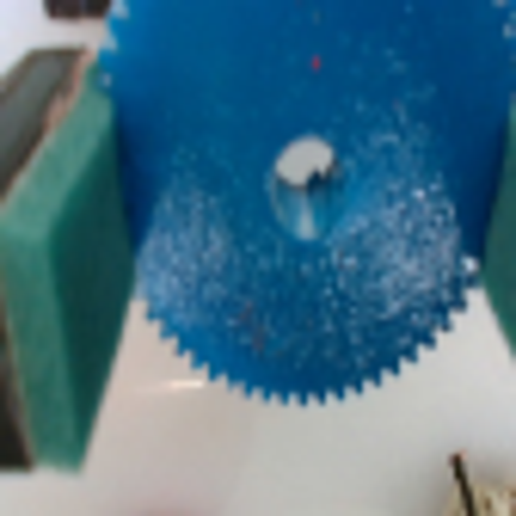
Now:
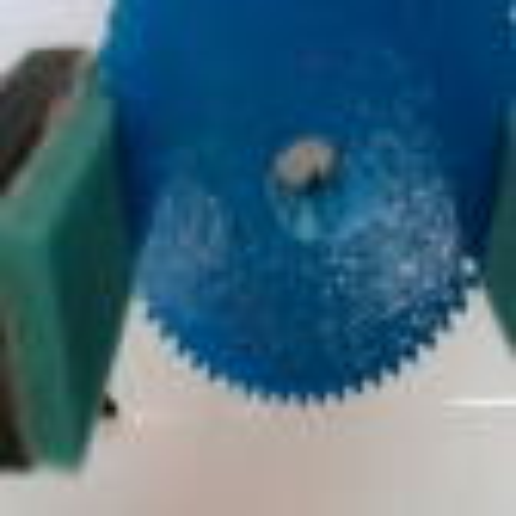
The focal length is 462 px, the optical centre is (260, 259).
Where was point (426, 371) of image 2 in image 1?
[447, 392]
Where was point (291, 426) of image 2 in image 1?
[308, 450]
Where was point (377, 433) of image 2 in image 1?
[396, 454]
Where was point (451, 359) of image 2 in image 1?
[472, 379]
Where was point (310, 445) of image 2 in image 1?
[327, 468]
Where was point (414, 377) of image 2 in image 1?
[435, 398]
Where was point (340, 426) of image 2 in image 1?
[359, 449]
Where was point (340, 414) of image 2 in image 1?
[359, 437]
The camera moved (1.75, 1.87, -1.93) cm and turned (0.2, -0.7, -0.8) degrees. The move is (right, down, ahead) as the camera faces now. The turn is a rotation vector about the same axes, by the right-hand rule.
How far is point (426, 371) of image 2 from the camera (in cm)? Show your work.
Same point in image 1: (447, 392)
Lens distortion: too large to triangulate
Depth by eye ≈ 39.3 cm
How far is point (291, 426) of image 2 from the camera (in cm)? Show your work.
Same point in image 1: (308, 450)
Lens distortion: too large to triangulate
Depth by eye ≈ 41.8 cm
